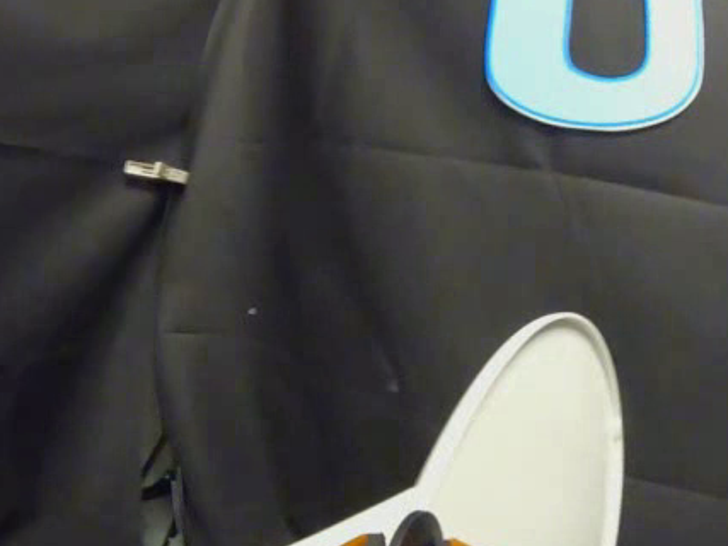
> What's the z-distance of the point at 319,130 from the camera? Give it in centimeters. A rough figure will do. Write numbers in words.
Ninety-three centimetres
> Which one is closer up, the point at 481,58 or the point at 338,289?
The point at 481,58
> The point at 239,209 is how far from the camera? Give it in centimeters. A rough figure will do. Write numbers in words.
One hundred centimetres
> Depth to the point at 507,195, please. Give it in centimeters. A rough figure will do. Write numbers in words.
Seventy-four centimetres
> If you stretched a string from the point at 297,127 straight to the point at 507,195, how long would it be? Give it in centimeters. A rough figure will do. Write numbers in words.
Forty-two centimetres
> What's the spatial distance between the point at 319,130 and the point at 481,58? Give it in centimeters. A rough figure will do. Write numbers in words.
Thirty-one centimetres
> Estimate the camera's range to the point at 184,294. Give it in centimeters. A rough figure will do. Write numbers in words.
One hundred one centimetres
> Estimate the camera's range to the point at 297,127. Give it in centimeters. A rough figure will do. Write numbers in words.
Ninety-seven centimetres
